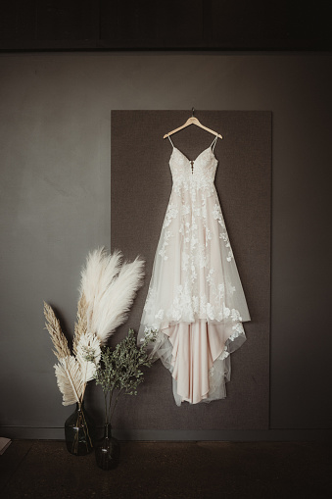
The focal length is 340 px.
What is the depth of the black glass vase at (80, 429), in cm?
218.8
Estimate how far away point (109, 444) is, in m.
2.076
